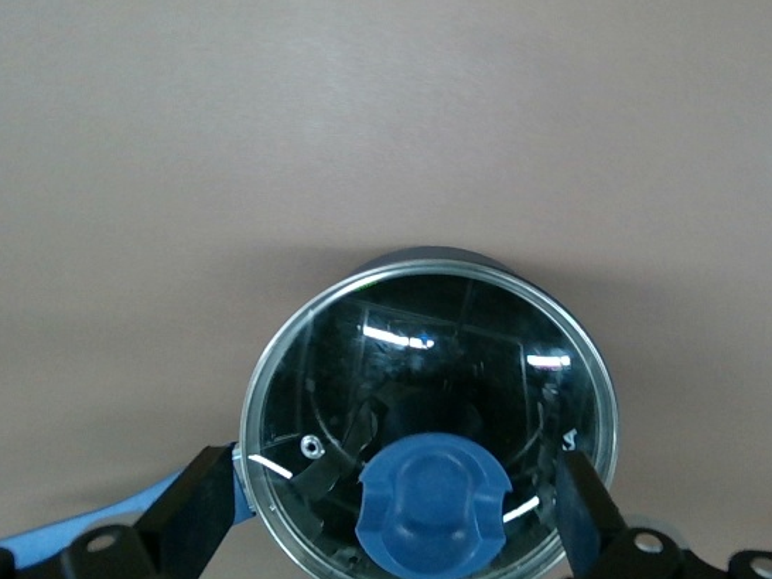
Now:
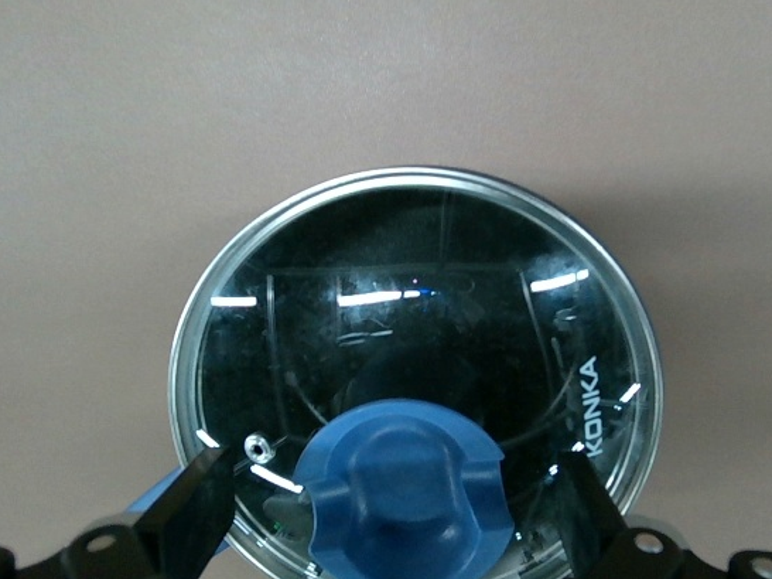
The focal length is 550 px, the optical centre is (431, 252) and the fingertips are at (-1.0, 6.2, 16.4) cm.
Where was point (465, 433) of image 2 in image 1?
[488, 465]
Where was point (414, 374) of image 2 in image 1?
[440, 413]
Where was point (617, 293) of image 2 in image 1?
[596, 378]
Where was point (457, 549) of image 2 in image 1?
[461, 548]
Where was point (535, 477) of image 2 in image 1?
[510, 505]
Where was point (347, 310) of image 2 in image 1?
[381, 352]
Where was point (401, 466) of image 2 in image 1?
[433, 482]
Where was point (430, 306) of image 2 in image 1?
[446, 357]
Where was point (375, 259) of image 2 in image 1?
[409, 314]
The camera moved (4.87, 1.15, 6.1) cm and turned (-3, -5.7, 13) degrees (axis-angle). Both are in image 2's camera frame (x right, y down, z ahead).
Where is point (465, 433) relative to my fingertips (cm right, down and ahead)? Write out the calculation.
Same point in image 1: (488, 465)
Lens distortion: small
Without the rotation = (488, 465) rotated by (3, 5.7, -13) degrees = (586, 412)
Disparity in x = 586 - 465 = 121 px
Pixels from centre = 586 - 431 = 155 px
Depth = (focal length * move right - pixels from centre * move ahead) / disparity = (550 * 4.87 - 155 * 6.1) / 121 = (2678.5 - 945.5) / 121 = 1733 / 121 = 14.3 cm
Right of the camera = (x - centre x) * depth / focal length = (465 - 431) * 14.3 / 550 = 0.9 cm
Down from the camera = (y - centre y) * depth / focal length = (433 - 252) * 14.3 / 550 = 4.7 cm
From the fingertips = (right, down, depth) - fingertips = (0.9, 4.7, 14.3) - (-1.0, 6.2, 16.4) = (1.9, -1.5, -2.1) cm
Between the fingers? maybe
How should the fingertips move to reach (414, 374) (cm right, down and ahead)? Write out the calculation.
Same point in image 1: (440, 413)
Lens distortion: small
Without the rotation = (440, 413) rotated by (3, 5.7, -13) degrees = (527, 372)
Disparity in x = 527 - 414 = 113 px
Pixels from centre = 527 - 431 = 96 px
Depth = (focal length * move right - pixels from centre * move ahead) / disparity = (550 * 4.87 - 96 * 6.1) / 113 = (2678.5 - 585.6) / 113 = 2092.9 / 113 = 18.5 cm
Right of the camera = (x - centre x) * depth / focal length = (414 - 431) * 18.5 / 550 = -0.6 cm
Down from the camera = (y - centre y) * depth / focal length = (374 - 252) * 18.5 / 550 = 4.1 cm
From the fingertips = (right, down, depth) - fingertips = (-0.6, 4.1, 18.5) - (-1.0, 6.2, 16.4) = (0.4, -2.1, 2.1) cm
Between the fingers? no
